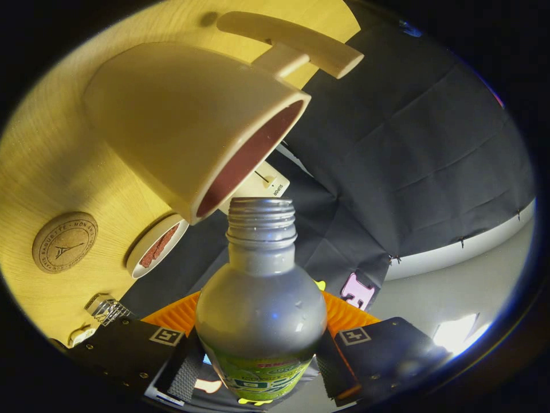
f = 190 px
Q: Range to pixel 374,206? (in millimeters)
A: 1059 mm
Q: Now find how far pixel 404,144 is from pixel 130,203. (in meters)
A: 1.07 m
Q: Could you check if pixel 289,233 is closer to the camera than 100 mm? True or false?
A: true
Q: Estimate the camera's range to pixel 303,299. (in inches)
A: 3 in
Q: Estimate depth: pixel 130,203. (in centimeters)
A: 19 cm
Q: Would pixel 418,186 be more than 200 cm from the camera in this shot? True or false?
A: false
